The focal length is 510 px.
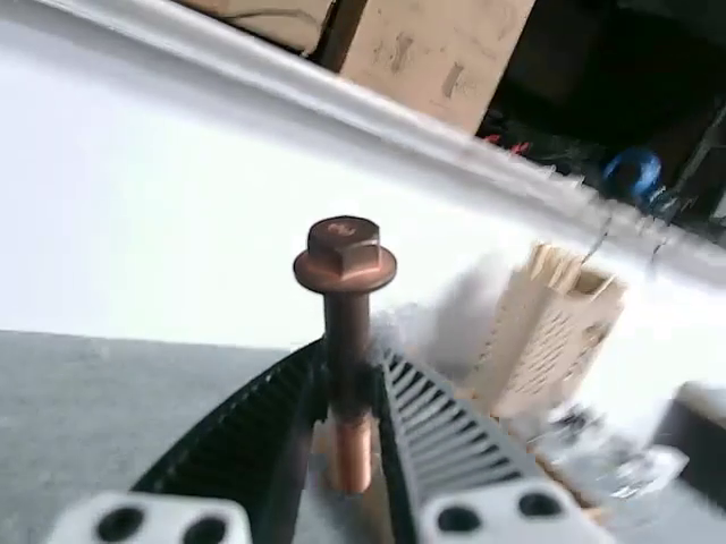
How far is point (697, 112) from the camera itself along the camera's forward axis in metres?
1.003

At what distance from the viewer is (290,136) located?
0.458 metres

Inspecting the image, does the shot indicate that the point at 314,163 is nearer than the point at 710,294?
Yes

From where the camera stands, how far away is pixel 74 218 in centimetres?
39.1

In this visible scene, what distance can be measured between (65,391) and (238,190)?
0.206m

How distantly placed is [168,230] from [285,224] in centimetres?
10.6

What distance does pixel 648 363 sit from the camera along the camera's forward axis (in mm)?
1007

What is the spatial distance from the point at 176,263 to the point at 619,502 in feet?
1.548

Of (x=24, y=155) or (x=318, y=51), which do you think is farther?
(x=318, y=51)

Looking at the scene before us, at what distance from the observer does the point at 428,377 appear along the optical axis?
4.27 inches

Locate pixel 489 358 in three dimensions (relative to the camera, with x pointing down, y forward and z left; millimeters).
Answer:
(103, 611, -151)

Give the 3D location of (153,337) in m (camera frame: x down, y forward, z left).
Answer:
(0.057, 0.457, 0.186)

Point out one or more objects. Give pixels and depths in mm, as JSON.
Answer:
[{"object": "bolt", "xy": [345, 261], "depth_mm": 103}]

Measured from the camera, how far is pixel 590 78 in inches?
33.86

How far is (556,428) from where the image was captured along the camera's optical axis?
538 millimetres

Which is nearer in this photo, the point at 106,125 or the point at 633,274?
the point at 106,125

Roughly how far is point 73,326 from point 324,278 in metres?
0.389

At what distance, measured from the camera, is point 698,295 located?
1000 mm
